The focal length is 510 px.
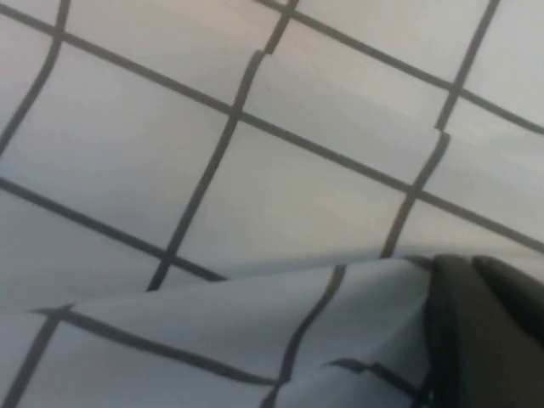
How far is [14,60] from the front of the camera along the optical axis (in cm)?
12.5

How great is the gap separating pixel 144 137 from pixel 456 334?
8.1 cm

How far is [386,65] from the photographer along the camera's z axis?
0.423 ft

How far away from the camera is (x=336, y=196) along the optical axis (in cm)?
12.4

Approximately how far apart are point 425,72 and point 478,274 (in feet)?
0.17

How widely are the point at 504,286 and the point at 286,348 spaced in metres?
0.05

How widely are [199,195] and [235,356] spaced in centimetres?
3.9

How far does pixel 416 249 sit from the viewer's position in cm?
12.3

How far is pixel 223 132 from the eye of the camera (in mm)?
125

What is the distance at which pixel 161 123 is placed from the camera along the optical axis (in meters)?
0.12

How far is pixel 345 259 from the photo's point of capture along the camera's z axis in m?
0.12

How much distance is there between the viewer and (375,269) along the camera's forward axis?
0.12 m

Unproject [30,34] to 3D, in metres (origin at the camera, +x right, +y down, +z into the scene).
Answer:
(-0.057, -0.043, 0.125)

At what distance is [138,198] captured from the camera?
12.2 cm

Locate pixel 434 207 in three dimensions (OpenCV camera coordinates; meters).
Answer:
(0.041, 0.000, 0.125)

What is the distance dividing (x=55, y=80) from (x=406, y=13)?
88mm

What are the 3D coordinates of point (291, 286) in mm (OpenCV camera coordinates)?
(6, 18, 119)
